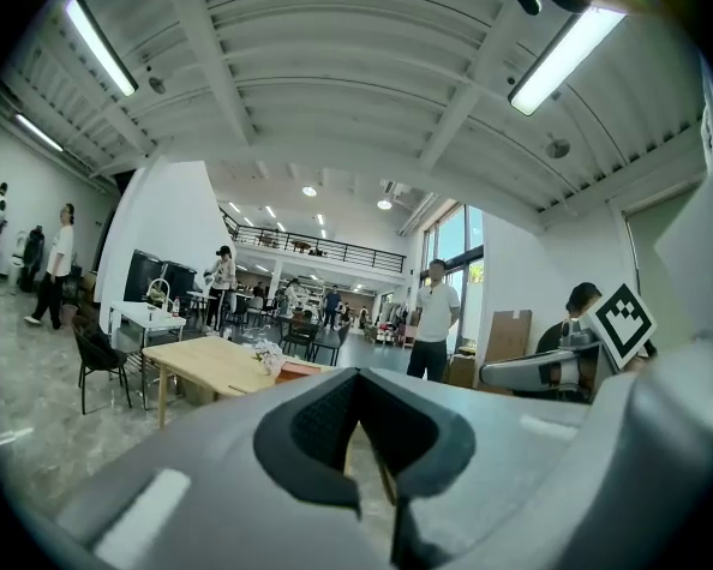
Straight-line distance, the point at (227, 370) to the table at (209, 360)?
A: 0.33 m B: 0.16 m
B

Tell me how far it is between the point at (365, 205) and the point at (225, 372).
A: 1.90 m B: 2.93 m C: 4.50 m D: 6.92 m
D

What is the depth value of the table at (209, 360)?
A: 3.99 m B: 1.46 m C: 2.42 m D: 0.89 m
D

Give me the range from the camera to the point at (249, 331).
A: 3.46 m B: 1.60 m
A

Is the point at (225, 372) nearer than 0.4 m to the camera or not?
A: No B: Yes
A

I'd like the distance from the camera to the point at (304, 131).
A: 1.44 m B: 0.66 m
A

Not the pixel distance, the real one: how far is the point at (249, 331) from the point at (304, 131)?
A: 3.69 m B: 0.83 m C: 1.37 m D: 2.25 m
A

